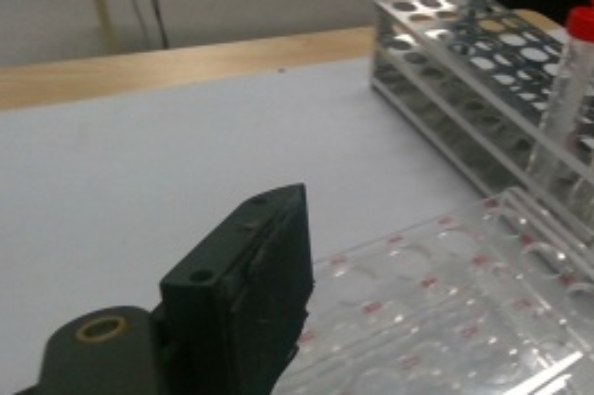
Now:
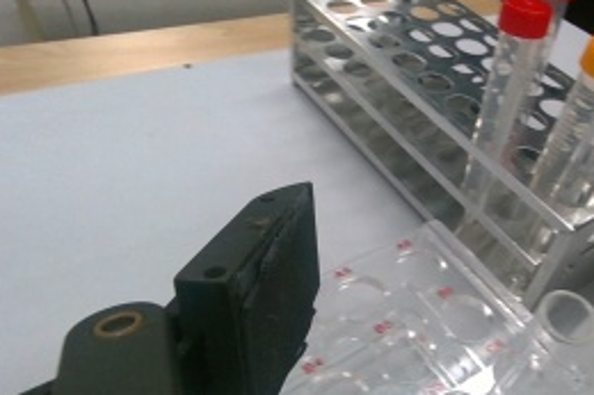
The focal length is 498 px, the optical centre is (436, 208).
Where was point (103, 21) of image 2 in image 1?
[172, 37]
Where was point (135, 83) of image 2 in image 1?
[240, 83]
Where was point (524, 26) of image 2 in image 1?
[589, 32]
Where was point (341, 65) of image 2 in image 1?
[419, 69]
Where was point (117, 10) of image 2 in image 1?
[182, 27]
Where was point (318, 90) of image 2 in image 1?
[395, 91]
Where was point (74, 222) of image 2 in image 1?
[203, 192]
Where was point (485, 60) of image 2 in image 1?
[547, 65]
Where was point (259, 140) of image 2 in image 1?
[345, 133]
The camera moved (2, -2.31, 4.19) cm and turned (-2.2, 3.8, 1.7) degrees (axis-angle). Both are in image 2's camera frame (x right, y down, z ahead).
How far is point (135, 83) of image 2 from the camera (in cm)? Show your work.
In image 1: (240, 83)
Lens distortion: small
Corrected for the turn = (240, 83) rotated by (2.2, -3.8, -1.7) degrees = (194, 65)
Shift in x = 194 - 135 = 59 px
Pixels from centre = 194 - 436 = -242 px
Depth = (focal length * move right - pixels from centre * move ahead) / shift = (498 * 2 - (-242) * 4.19) / 59 = (996 - (-1013.98)) / 59 = 2009.98 / 59 = 34.1 cm
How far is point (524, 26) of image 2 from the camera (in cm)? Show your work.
In image 1: (589, 32)
Lens distortion: small
Corrected for the turn = (589, 32) rotated by (2.2, -3.8, -1.7) degrees = (550, 10)
Shift in x = 550 - 524 = 26 px
Pixels from centre = 550 - 436 = 114 px
Depth = (focal length * move right - pixels from centre * move ahead) / shift = (498 * 2 - 114 * 4.19) / 26 = (996 - 477.66) / 26 = 518.34 / 26 = 19.9 cm
